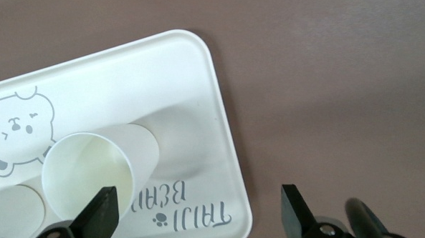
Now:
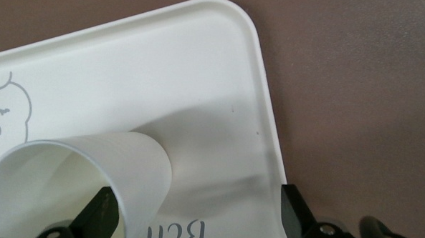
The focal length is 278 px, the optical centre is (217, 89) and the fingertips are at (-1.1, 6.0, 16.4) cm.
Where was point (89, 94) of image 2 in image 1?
[95, 100]
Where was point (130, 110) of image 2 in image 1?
[126, 109]
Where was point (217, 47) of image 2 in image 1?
[184, 63]
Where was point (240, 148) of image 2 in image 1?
[205, 129]
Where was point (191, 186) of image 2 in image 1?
[173, 158]
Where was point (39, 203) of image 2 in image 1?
[73, 173]
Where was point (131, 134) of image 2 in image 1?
[129, 125]
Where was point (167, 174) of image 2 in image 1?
[155, 150]
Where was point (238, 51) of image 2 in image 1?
[198, 65]
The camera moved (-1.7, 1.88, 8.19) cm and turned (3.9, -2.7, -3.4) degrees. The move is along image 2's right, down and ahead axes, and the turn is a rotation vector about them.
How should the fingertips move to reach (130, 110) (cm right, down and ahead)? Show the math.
In image 1: (126, 109)
Lens distortion: small
With the camera's turn undone = (126, 109) rotated by (-3.9, 2.7, 3.4) degrees = (138, 123)
Shift in y = 123 - 110 = 13 px
Pixels from centre = 123 - 89 = 34 px
Depth = (focal length * move down - pixels from centre * move ahead) / shift = (278 * 1.88 - 34 * 8.19) / 13 = (522.64 - 278.46) / 13 = 244.18 / 13 = 18.8 cm
Right of the camera = (x - centre x) * depth / focal length = (130 - 217) * 18.8 / 278 = -5.9 cm
Down from the camera = (y - centre y) * depth / focal length = (110 - 89) * 18.8 / 278 = 1.4 cm
From the fingertips = (right, down, depth) - fingertips = (-5.9, 1.4, 18.8) - (-1.1, 6.0, 16.4) = (-4.8, -4.6, 2.4) cm
Between the fingers? no
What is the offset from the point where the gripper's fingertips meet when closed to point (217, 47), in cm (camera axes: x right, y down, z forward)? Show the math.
In image 1: (184, 63)
Lens distortion: small
With the camera's turn undone = (184, 63) rotated by (-3.9, 2.7, 3.4) degrees = (198, 81)
Shift in y = 81 - 47 = 34 px
Pixels from centre = 81 - 89 = -8 px
Depth = (focal length * move down - pixels from centre * move ahead) / shift = (278 * 1.88 - (-8) * 8.19) / 34 = (522.64 - (-65.52)) / 34 = 588.16 / 34 = 17.3 cm
Right of the camera = (x - centre x) * depth / focal length = (217 - 217) * 17.3 / 278 = 0.0 cm
Down from the camera = (y - centre y) * depth / focal length = (47 - 89) * 17.3 / 278 = -2.6 cm
From the fingertips = (right, down, depth) - fingertips = (0.0, -2.6, 17.3) - (-1.1, 6.0, 16.4) = (1.1, -8.6, 0.9) cm
Between the fingers? no
